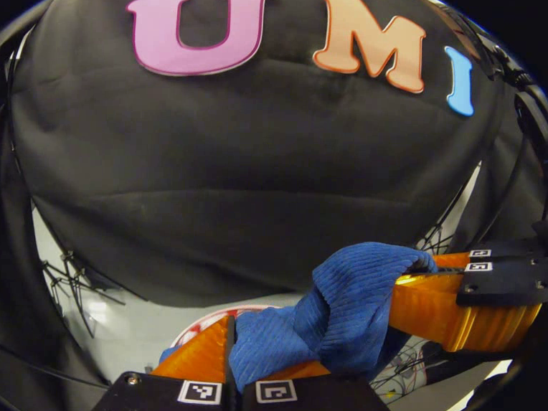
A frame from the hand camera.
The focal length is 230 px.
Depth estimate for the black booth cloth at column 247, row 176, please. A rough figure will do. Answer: Roughly 50 centimetres from the viewpoint.
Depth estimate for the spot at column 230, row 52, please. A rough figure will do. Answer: Roughly 34 centimetres from the viewpoint.
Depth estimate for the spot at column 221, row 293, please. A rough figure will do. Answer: Roughly 82 centimetres from the viewpoint.
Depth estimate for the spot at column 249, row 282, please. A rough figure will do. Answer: Roughly 78 centimetres from the viewpoint.
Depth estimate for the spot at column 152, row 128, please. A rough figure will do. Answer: Roughly 39 centimetres from the viewpoint.
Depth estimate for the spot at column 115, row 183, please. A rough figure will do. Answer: Roughly 43 centimetres from the viewpoint.
